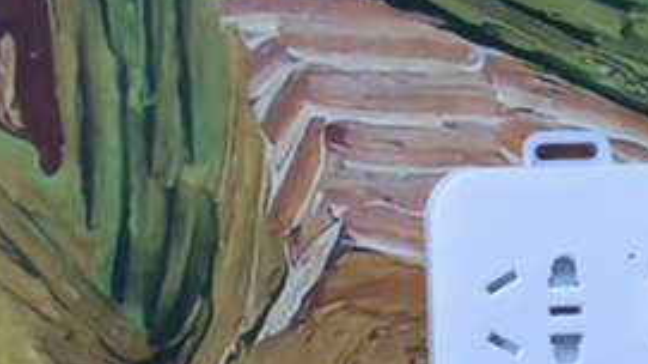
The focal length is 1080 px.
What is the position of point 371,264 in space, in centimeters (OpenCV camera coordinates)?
(1.2, 2.0, 26.3)

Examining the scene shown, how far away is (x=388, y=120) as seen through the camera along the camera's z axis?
26.3 centimetres

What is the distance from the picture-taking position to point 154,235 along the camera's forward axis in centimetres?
26.5

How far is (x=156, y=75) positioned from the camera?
26.5cm

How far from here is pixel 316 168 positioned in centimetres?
26.3

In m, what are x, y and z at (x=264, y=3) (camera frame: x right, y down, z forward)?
(-0.014, -0.043, 0.264)

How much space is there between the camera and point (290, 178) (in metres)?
0.264

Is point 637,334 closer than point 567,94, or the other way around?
point 637,334

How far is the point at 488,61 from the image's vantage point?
0.262 metres

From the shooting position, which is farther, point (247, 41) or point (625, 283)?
point (247, 41)

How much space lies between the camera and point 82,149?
0.266 metres

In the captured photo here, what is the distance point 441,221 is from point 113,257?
80 millimetres

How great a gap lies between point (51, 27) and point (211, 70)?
0.125ft

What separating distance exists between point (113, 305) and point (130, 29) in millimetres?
65

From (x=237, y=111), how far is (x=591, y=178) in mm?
87

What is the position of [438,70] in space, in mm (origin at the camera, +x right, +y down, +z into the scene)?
(28, -27, 262)

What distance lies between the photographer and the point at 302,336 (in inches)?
10.37

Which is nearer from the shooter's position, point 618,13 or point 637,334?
point 637,334

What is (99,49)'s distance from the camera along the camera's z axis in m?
0.265

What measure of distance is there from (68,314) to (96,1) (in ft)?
0.243

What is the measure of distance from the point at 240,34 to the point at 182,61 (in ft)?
0.049
